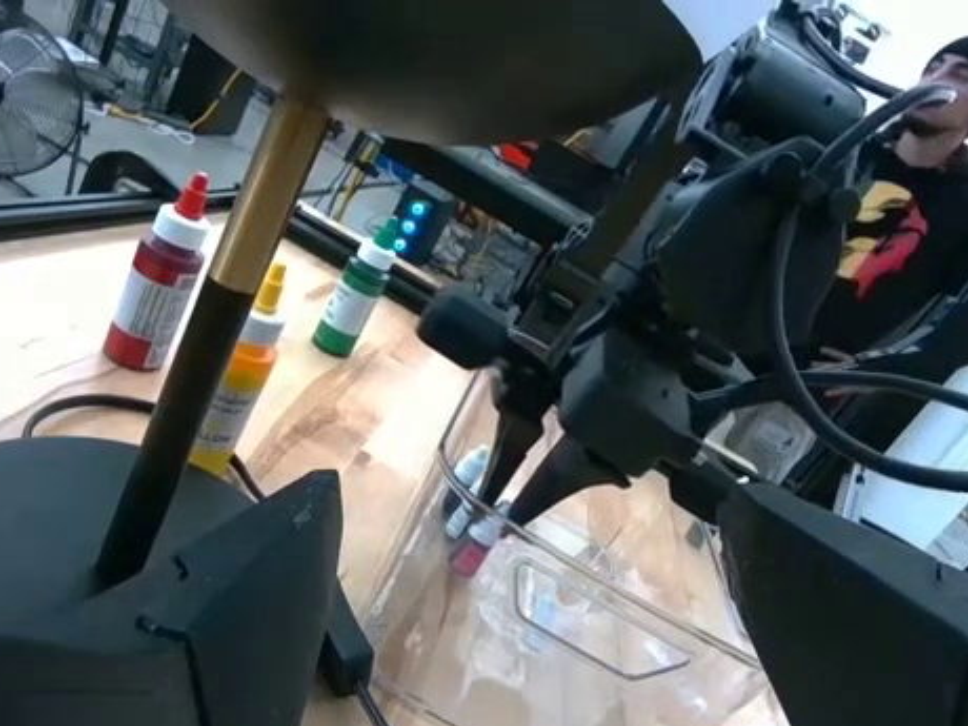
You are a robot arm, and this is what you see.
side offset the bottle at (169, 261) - 0.190 m to the left.
